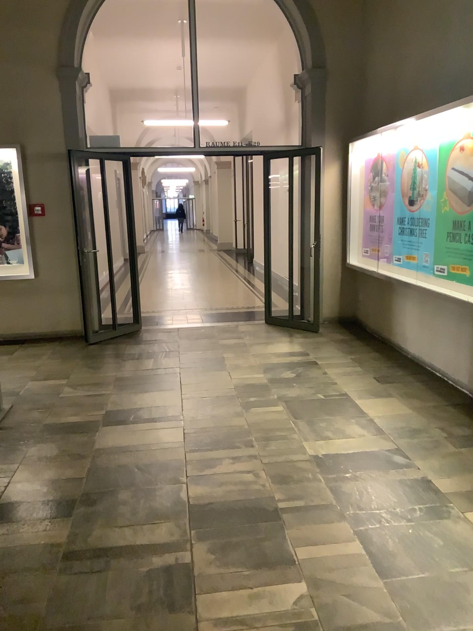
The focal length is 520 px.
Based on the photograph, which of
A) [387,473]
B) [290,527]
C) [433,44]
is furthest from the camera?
[433,44]

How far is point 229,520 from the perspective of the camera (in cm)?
256

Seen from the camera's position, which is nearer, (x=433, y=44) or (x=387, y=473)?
(x=387, y=473)

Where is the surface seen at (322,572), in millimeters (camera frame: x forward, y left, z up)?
(2197, -366, -1103)

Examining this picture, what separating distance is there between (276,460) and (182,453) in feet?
1.93

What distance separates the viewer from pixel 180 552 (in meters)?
2.34

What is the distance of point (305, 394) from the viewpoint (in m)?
4.23

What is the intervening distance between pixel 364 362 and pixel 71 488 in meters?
3.01

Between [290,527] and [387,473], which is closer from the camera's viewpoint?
[290,527]

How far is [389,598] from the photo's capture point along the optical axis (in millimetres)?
2035

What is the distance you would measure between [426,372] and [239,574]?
9.89 feet

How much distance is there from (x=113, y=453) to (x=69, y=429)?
0.56 m

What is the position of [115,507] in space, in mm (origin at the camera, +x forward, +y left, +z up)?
(2691, 614, -1022)

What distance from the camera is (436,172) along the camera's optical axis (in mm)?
4324

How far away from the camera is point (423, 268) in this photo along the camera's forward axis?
4609 millimetres

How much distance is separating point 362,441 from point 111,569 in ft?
5.85

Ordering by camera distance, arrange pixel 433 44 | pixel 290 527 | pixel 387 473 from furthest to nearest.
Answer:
1. pixel 433 44
2. pixel 387 473
3. pixel 290 527

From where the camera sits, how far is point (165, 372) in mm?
4875

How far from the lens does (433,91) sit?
4.30 m

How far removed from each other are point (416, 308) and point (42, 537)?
364 centimetres

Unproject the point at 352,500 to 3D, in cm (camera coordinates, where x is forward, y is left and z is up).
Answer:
(271, -60, -99)

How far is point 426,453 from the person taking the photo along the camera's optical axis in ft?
10.4
